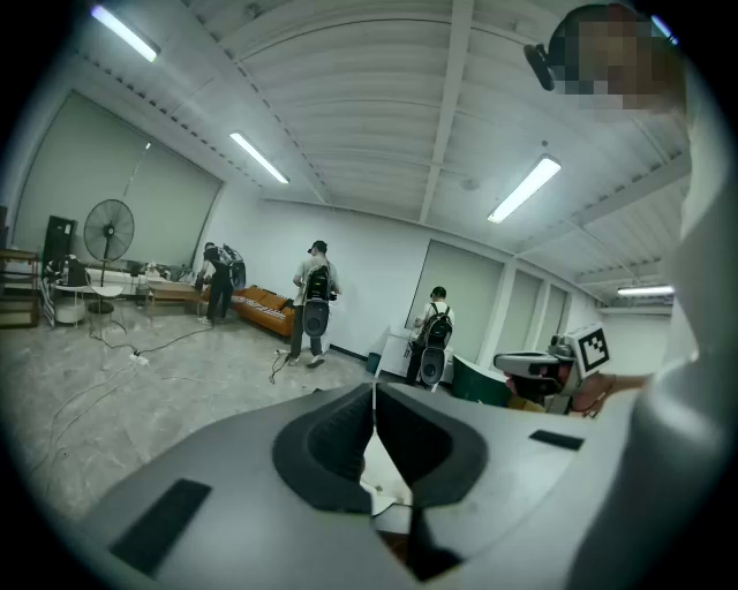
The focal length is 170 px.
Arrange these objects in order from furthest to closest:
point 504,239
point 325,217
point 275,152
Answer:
point 325,217 > point 504,239 > point 275,152

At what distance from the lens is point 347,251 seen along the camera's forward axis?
3345 millimetres

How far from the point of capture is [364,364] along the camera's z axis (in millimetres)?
2992

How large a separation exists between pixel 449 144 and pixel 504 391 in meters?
3.327

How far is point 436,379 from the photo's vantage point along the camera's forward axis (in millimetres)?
2117

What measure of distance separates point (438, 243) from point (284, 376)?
3.344m

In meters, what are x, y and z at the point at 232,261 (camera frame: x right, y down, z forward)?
(-2.094, -0.515, 2.236)

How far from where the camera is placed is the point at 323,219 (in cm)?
344.1

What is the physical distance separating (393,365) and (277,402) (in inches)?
70.18

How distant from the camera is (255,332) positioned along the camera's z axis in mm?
2736

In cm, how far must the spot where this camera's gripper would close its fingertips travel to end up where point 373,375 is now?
283.8

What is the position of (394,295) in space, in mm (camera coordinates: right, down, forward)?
(464, 16, 3204)

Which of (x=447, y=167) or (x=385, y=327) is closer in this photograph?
(x=447, y=167)

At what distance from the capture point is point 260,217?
12.042 ft

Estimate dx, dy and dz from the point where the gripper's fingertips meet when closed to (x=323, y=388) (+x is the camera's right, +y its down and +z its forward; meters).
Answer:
(-0.558, 1.068, 1.781)

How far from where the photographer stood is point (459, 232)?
2909mm

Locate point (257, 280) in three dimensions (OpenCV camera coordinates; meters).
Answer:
(-2.566, -0.324, 3.596)

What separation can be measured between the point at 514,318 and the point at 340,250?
370.8 cm

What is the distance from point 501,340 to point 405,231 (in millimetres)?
2833

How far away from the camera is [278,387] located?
161.2 cm

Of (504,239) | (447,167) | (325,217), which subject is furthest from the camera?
(325,217)

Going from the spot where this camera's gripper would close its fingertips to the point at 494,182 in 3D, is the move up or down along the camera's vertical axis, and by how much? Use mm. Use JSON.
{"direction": "up", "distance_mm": 1410}

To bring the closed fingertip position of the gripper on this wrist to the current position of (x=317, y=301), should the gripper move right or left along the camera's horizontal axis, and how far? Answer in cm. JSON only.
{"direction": "left", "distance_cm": 62.7}

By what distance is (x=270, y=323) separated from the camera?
9.106 ft

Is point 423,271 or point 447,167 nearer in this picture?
point 447,167

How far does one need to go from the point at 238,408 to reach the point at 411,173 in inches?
127.68

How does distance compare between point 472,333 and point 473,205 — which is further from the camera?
point 472,333
